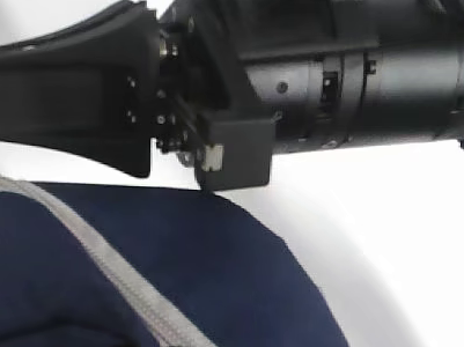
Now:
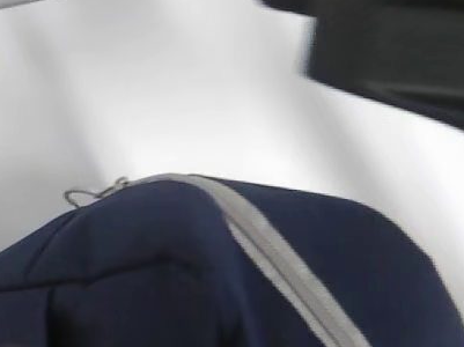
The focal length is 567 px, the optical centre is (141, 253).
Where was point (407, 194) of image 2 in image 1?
[296, 183]
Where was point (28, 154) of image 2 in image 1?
out of view
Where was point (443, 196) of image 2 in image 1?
[332, 180]
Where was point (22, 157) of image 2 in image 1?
out of view
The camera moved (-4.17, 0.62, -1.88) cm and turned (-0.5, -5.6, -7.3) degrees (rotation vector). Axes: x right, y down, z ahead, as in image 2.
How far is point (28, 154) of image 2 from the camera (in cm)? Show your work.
Match in image 1: out of view, so can't triangulate
Depth by eye ≈ 37.1 cm
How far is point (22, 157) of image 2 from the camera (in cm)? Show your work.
Match in image 1: out of view, so can't triangulate
Depth by eye ≈ 36.9 cm
